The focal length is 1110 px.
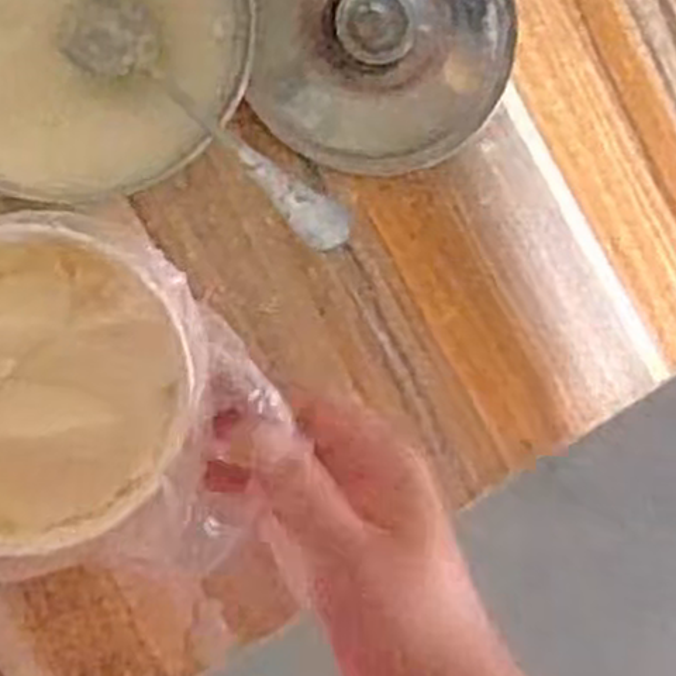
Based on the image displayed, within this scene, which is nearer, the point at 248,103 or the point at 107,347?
the point at 107,347

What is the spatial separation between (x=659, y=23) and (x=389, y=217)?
16.4cm

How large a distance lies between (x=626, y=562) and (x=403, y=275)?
0.913 m

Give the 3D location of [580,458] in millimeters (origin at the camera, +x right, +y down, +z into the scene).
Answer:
(271, 131, 1330)

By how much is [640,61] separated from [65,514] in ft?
1.097

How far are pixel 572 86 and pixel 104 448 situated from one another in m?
0.274

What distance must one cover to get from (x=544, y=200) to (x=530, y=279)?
0.122 ft

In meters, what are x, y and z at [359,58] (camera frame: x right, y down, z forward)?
(0.010, -0.125, 0.490)

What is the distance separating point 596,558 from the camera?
1336mm

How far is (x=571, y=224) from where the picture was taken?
52.9 cm

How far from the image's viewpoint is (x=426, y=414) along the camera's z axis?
0.517 metres

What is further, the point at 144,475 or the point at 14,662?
the point at 14,662

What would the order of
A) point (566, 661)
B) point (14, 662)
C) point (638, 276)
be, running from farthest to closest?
point (566, 661) > point (638, 276) > point (14, 662)

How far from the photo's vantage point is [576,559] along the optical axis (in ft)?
4.397

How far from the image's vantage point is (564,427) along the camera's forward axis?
535 millimetres

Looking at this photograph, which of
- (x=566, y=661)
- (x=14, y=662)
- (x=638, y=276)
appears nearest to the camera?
(x=14, y=662)

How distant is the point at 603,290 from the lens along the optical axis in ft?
1.758

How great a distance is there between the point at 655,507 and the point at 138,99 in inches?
40.63

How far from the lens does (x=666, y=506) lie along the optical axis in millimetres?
1322

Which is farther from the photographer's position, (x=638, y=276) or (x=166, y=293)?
(x=638, y=276)

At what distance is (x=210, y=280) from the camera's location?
1.599 feet

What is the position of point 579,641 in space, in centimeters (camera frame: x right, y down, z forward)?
(26.4, 33.1, 133.9)

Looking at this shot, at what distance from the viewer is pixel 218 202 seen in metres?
0.480
